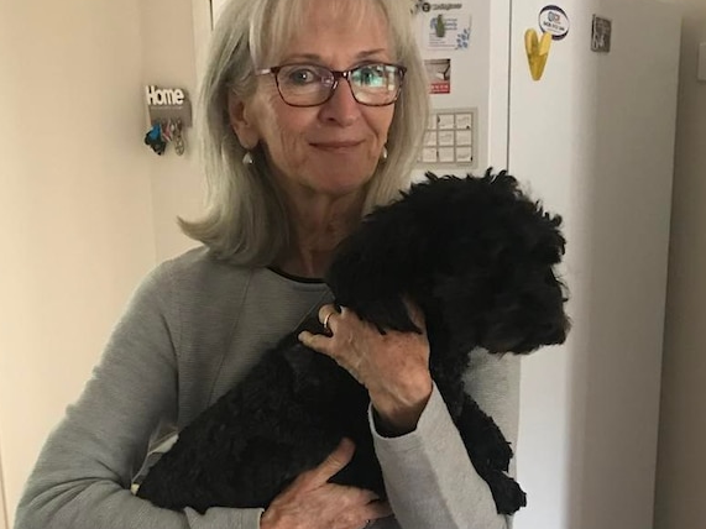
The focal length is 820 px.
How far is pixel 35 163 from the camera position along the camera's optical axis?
2771 millimetres

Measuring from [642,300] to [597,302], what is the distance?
19cm

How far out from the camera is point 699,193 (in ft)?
6.62

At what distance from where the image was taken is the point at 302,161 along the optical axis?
3.03 feet

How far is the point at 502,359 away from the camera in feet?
3.09

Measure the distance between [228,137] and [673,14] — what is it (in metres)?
1.32

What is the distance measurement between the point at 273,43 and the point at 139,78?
233cm

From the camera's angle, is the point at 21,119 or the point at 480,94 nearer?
the point at 480,94

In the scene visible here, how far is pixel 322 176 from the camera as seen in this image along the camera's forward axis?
92 cm

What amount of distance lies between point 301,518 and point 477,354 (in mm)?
266

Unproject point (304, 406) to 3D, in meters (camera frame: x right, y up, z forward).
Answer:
(-0.05, -0.15, 0.87)

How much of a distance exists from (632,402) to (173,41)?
80.1 inches

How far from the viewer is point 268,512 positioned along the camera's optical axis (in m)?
0.85

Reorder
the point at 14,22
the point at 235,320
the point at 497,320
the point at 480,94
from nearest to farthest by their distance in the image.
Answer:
the point at 497,320 < the point at 235,320 < the point at 480,94 < the point at 14,22

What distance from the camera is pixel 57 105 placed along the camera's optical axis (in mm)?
2824

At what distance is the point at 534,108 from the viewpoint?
1579mm

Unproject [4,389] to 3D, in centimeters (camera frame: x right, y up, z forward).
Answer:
(-110, -40, 271)

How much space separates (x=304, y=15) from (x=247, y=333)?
0.36 m

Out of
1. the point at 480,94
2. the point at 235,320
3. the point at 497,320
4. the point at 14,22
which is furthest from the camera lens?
the point at 14,22

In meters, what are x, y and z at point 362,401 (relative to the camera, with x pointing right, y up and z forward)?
(0.01, -0.15, 0.88)

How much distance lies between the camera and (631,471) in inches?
78.3

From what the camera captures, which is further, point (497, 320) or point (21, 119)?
point (21, 119)

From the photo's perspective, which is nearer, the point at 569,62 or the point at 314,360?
the point at 314,360
